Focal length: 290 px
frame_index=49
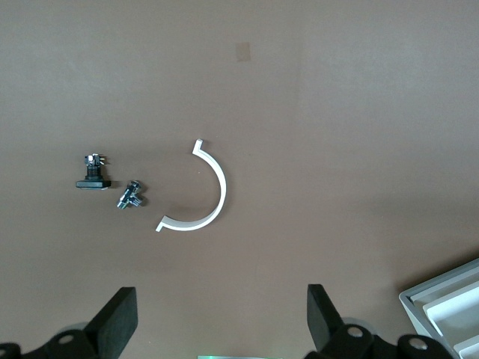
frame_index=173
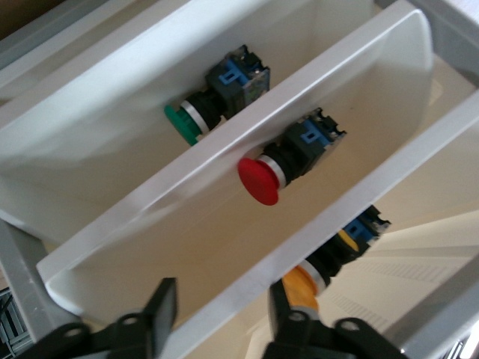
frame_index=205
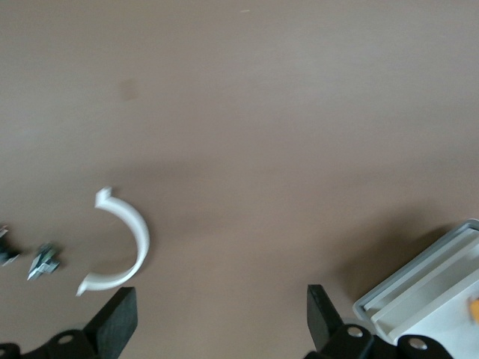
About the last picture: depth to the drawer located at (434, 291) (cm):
47.2
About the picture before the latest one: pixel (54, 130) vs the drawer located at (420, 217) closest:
pixel (54, 130)
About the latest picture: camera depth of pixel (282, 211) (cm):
51.6
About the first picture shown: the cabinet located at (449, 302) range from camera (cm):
49.8
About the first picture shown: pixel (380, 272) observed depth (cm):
58.7
